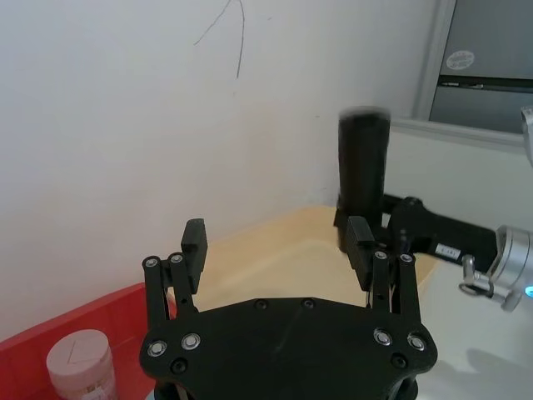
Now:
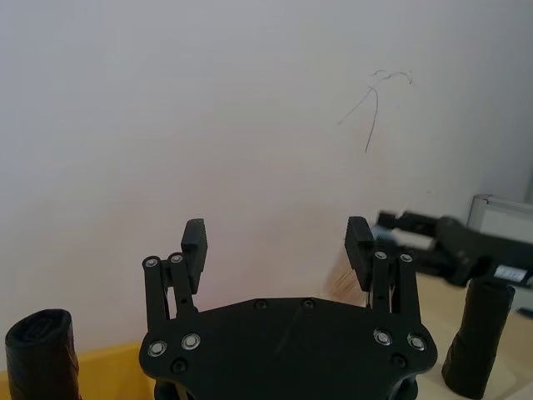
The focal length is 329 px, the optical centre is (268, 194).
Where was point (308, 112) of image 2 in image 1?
[150, 27]
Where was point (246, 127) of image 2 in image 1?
[57, 51]
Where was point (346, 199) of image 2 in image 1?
[223, 134]
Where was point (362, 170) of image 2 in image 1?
[237, 98]
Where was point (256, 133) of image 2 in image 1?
[75, 60]
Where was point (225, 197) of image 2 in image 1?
[50, 149]
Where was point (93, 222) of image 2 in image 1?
out of view
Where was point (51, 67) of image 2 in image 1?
out of view
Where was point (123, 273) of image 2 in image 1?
out of view
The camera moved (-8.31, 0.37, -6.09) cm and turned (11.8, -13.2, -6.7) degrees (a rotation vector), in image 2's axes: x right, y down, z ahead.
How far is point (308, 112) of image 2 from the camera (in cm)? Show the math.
Match in image 1: (150, 27)
Lens distortion: small
Corrected for the turn = (150, 27) rotated by (-11.8, 13.2, 6.7) degrees = (250, 104)
Parallax in x = 250 - 308 = -58 px
Pixels from centre = 250 - 268 = -18 px
Depth = (focal length * move right - pixels from centre * move ahead) / parallax = (329 * (-8.31) - (-18) * (-6.09)) / (-58) = (-2733.99 - 109.62) / (-58) = -2843.61 / (-58) = 49.0 cm
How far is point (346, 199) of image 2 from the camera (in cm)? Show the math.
Match in image 1: (223, 134)
Lens distortion: small
Corrected for the turn = (223, 134) rotated by (-11.8, 13.2, 6.7) degrees = (303, 202)
Parallax in x = 303 - 346 = -43 px
Pixels from centre = 303 - 268 = 35 px
Depth = (focal length * move right - pixels from centre * move ahead) / parallax = (329 * (-8.31) - 35 * (-6.09)) / (-43) = (-2733.99 - (-213.15)) / (-43) = -2520.84 / (-43) = 58.6 cm
